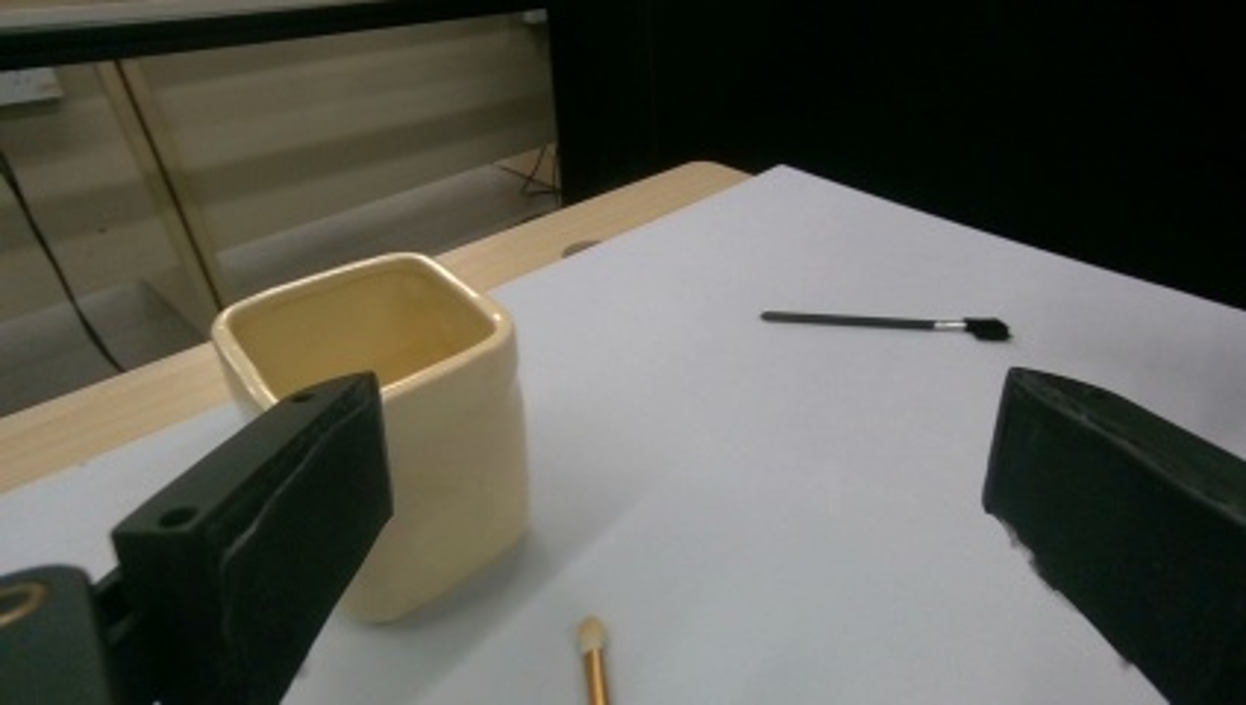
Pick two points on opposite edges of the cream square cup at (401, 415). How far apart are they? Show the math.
Real span ≈ 12.9 cm
Edge pixels: (328, 270), (480, 569)
Span in the image = sqrt((480 - 328)^2 + (569 - 270)^2) = 335 px
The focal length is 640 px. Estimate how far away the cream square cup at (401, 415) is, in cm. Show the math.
Distance = focal length * real span / span in the image = 640 * 12.9 / 335 = 24.6 cm
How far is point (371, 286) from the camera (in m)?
0.249
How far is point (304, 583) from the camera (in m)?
0.068
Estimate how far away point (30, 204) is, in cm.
104.0
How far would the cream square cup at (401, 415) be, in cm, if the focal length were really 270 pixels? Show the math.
Distance = focal length * real span / span in the image = 270 * 12.9 / 335 = 10.4 cm
